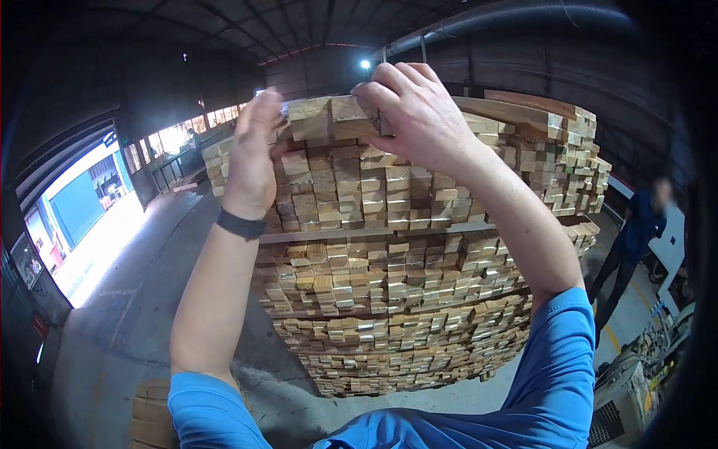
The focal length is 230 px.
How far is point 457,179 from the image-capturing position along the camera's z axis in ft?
0.74

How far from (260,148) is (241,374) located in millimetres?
1980

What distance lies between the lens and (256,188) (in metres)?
0.21

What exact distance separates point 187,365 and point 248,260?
0.539 ft

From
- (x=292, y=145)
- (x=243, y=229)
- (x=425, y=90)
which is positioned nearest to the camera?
(x=425, y=90)

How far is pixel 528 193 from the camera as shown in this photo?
205 millimetres

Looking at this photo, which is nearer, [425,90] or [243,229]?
[425,90]

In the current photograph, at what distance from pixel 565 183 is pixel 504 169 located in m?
0.53

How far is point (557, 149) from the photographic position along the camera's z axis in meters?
0.39

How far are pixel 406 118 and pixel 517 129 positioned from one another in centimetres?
37.8

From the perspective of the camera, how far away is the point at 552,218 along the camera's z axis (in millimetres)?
203

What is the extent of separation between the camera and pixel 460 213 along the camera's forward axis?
502 millimetres

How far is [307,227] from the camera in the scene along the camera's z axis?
0.54m

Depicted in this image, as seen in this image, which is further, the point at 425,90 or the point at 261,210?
the point at 261,210

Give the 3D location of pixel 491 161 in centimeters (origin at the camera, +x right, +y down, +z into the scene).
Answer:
(14.9, -8.0, 20.5)

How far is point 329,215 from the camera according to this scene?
0.52 metres

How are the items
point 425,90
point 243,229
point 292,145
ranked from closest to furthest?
1. point 425,90
2. point 243,229
3. point 292,145

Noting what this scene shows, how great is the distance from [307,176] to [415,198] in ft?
0.77

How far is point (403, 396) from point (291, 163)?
160.4 cm

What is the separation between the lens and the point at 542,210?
20.1 cm

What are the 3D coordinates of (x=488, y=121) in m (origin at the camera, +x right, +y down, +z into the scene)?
(0.286, -0.241, 0.377)

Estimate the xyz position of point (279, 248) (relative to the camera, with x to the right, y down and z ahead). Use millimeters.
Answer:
(-196, 33, 599)
